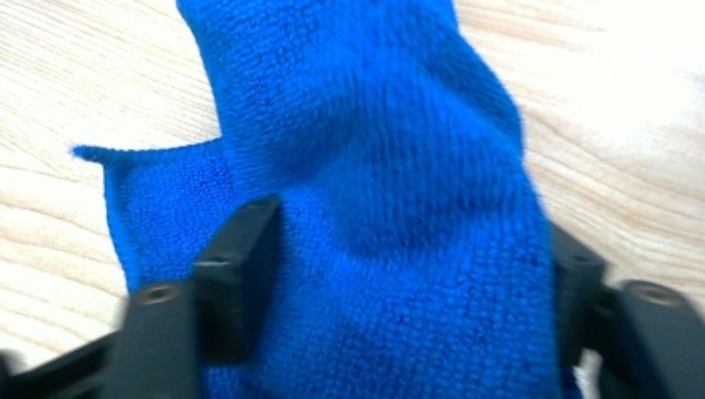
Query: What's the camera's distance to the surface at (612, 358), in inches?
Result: ~2.4 in
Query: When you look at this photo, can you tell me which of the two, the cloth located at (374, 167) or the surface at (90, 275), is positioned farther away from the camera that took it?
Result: the surface at (90, 275)
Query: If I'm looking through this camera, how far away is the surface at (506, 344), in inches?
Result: ~2.5 in
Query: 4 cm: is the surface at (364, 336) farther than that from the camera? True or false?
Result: true
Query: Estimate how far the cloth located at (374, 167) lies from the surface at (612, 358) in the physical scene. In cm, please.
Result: ~5.5 cm
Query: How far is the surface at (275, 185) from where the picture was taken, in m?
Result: ~0.094 m
